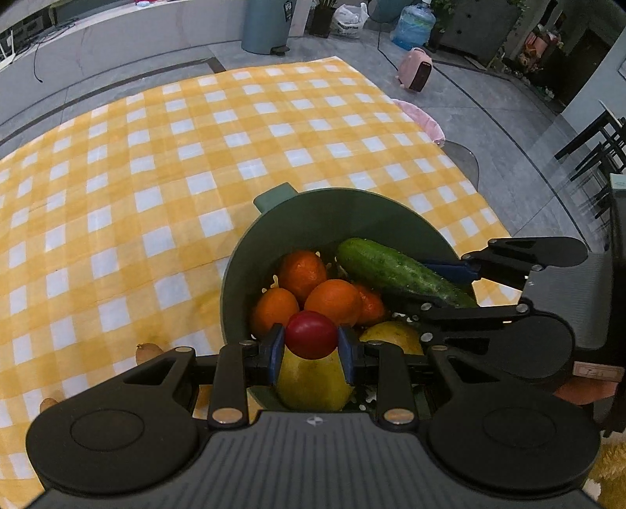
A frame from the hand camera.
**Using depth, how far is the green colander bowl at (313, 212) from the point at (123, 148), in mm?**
274 mm

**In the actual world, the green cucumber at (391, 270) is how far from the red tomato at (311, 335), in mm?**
100 mm

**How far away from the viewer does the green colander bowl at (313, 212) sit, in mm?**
235 mm

